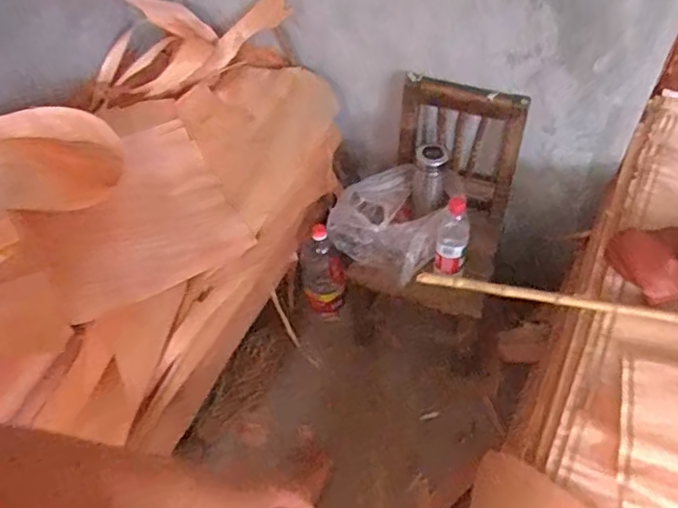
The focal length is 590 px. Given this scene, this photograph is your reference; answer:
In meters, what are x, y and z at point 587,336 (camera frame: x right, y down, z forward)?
(0.405, 0.134, 0.954)

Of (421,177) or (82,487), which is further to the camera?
(421,177)

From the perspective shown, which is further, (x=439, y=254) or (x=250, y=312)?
(x=250, y=312)

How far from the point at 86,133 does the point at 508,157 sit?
90.2 centimetres

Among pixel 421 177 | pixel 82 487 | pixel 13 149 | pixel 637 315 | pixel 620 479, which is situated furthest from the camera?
pixel 421 177

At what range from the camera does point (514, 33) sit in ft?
3.879

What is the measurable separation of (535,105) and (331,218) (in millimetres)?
514

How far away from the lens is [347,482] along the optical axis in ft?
4.616

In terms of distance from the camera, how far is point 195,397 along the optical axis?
130.1cm

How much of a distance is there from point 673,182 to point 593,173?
17.3cm

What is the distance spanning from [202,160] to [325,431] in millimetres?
720

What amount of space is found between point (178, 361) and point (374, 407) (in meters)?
0.623

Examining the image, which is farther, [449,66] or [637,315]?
[449,66]

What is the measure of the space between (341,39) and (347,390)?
3.115 feet

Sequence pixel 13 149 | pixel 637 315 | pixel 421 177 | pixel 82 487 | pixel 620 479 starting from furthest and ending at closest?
pixel 421 177, pixel 13 149, pixel 637 315, pixel 620 479, pixel 82 487

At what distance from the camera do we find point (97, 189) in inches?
44.79

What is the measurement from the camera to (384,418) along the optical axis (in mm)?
1494

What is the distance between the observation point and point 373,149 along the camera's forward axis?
5.120 ft

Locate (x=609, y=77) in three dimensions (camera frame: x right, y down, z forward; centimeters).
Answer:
(52.9, -34.6, 115.0)

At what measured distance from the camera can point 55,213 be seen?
1.010m

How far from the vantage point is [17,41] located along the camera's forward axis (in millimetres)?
1208

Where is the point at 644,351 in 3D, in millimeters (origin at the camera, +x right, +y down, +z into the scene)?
(478, 153, 917)

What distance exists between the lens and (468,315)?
4.372ft
